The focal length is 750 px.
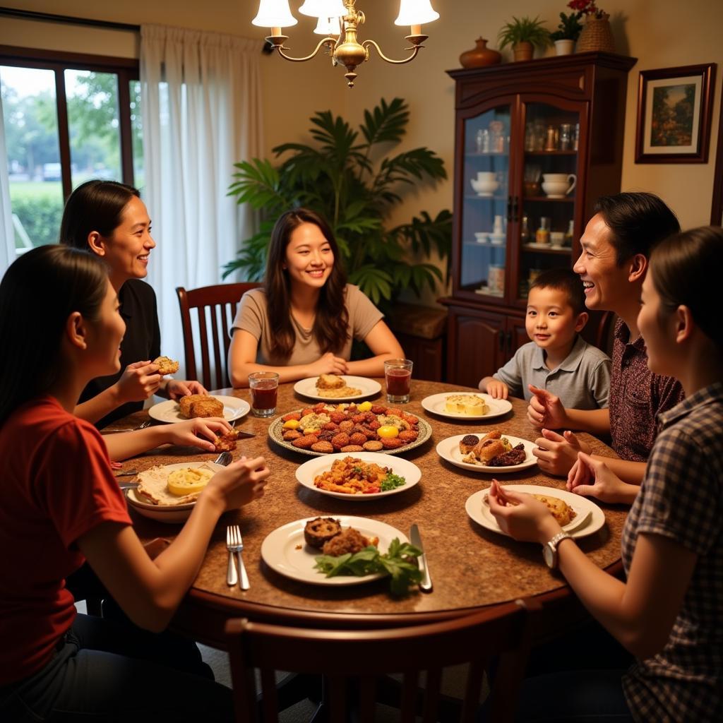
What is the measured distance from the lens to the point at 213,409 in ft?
7.02

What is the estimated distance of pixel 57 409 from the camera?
49.9 inches

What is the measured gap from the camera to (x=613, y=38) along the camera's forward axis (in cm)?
369

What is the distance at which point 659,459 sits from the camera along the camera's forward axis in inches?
45.1

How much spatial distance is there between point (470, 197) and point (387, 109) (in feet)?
2.96

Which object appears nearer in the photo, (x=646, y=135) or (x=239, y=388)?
(x=239, y=388)

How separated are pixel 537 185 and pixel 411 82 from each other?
144 centimetres

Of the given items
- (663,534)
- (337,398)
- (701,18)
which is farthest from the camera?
(701,18)

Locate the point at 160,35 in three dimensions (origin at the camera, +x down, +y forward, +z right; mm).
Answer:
(-1849, 4238, -1140)

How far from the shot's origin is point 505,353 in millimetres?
4090

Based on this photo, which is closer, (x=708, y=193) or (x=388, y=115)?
(x=708, y=193)

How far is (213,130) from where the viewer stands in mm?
4586

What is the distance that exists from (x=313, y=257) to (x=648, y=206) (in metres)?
1.31

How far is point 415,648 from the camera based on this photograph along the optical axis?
958mm

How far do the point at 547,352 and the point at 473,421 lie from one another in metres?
0.47

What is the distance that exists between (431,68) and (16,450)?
13.6 ft

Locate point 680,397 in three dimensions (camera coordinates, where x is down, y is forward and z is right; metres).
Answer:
(0.08, 1.75, 0.75)

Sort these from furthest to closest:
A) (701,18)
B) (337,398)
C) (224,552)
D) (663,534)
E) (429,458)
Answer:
(701,18) > (337,398) > (429,458) > (224,552) > (663,534)

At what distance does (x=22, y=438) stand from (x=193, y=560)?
13.7 inches

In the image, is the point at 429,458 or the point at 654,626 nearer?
the point at 654,626

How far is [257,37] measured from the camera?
4672 mm

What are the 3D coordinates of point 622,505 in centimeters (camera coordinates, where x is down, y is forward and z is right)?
(31, 161, 56)

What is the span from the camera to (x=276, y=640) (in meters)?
0.95
